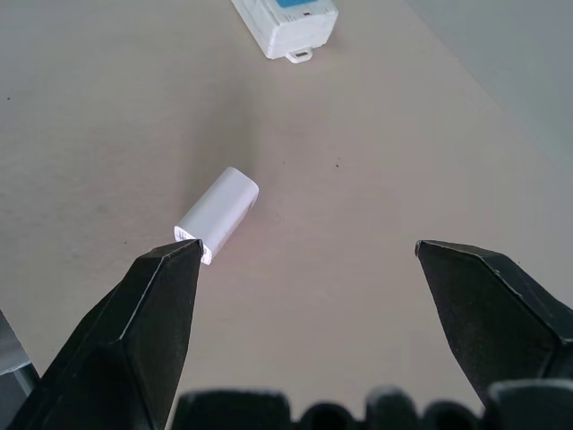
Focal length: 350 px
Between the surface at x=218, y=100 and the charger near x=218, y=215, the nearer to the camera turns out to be the charger near x=218, y=215.
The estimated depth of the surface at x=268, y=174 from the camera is 23 cm.
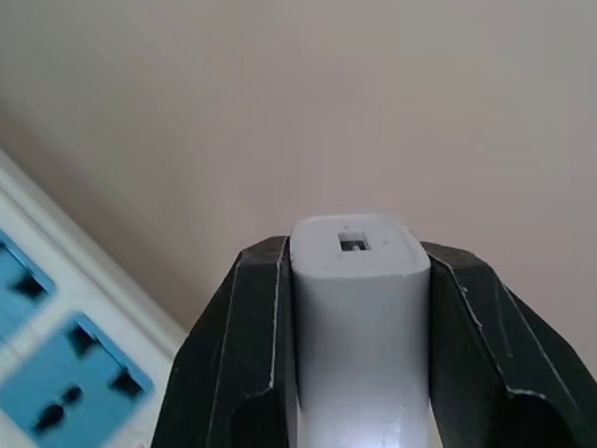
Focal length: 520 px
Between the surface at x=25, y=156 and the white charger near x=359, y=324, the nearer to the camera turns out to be the white charger near x=359, y=324.
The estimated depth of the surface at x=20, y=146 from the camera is 20 cm.
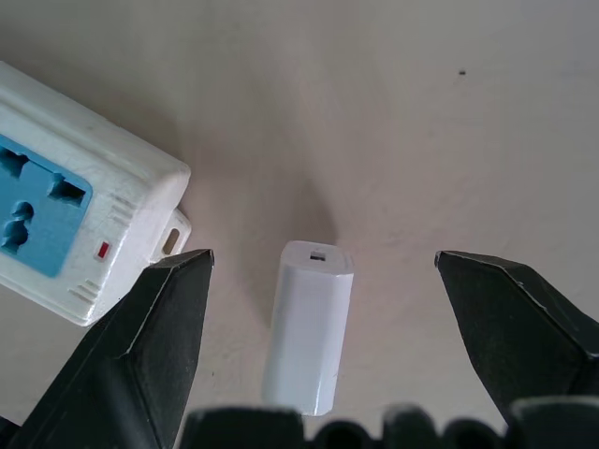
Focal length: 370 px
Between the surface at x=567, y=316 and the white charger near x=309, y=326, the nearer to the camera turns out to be the surface at x=567, y=316.
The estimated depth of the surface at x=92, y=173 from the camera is 11 cm.
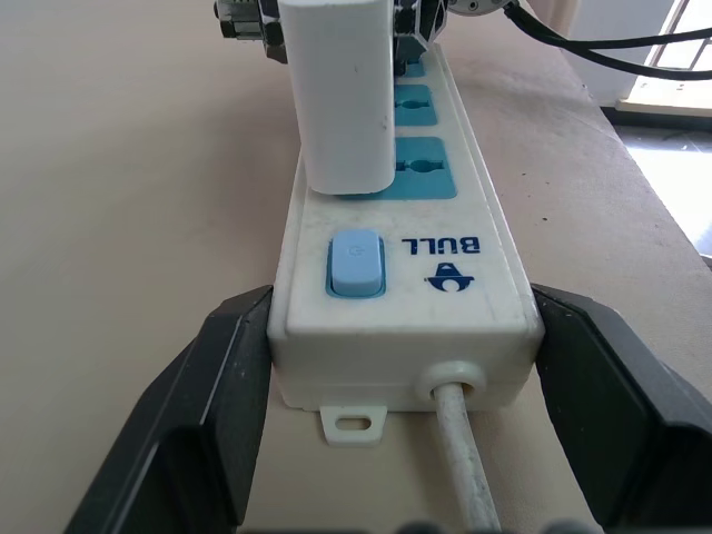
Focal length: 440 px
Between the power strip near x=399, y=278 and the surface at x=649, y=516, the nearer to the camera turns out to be the surface at x=649, y=516.
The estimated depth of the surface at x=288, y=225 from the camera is 11 cm.
